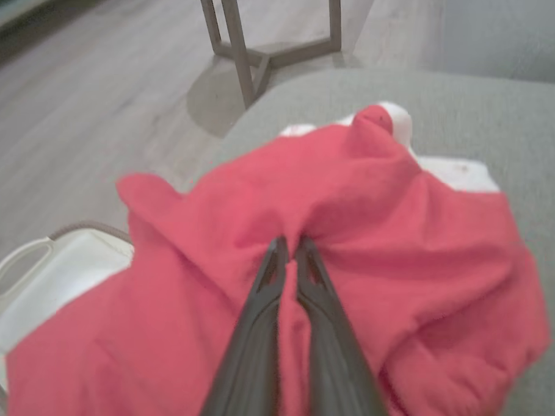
Figure out the depth difference between the spot at (x=24, y=235) and the closer white basket at (x=35, y=274)
Report lengths in centimetres. Return JSON. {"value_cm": 22.7}
Judging from the image, how far is the white basket at (x=35, y=274) from the spot at (x=24, y=235)? Report lengths in centimetres. Return JSON. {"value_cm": 31.1}
How far is the spot at (x=490, y=49) from me, looking through this camera? Report lengths in centimetres. Return JSON. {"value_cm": 39.2}
What's the z-distance of the spot at (x=116, y=119) from the camera? Report lengths in centimetres. Return JSON. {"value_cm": 96.5}
depth of the spot at (x=409, y=34)
Report lengths in centimetres. Return JSON. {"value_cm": 107.0}
For my depth test, please say which of the spot at (x=1, y=207) and the spot at (x=24, y=143) is the farther object. Return JSON. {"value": "spot at (x=24, y=143)"}
Give me the range from the camera to the spot at (x=383, y=47). Report lengths in centimetres. Return JSON. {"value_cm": 103.4}
